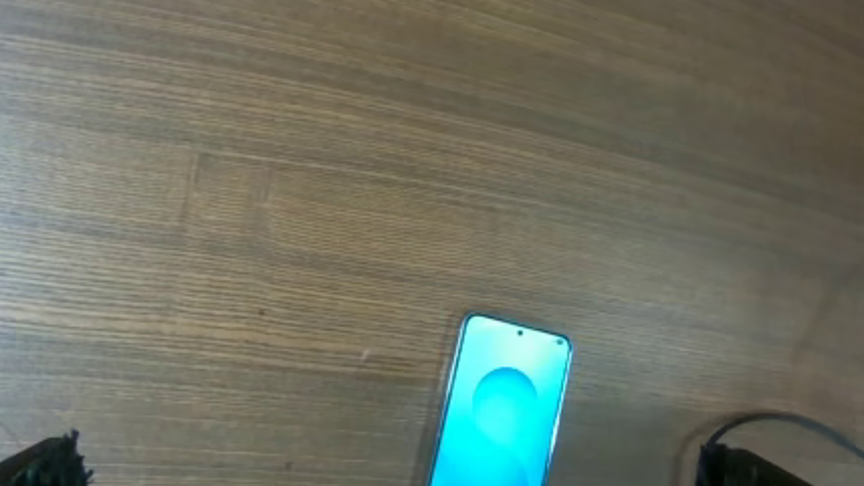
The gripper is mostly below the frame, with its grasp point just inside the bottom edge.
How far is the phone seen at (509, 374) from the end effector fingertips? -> ~28.5 cm.
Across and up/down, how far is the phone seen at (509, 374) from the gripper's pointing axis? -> Right by 5.9 cm, down by 15.6 cm.
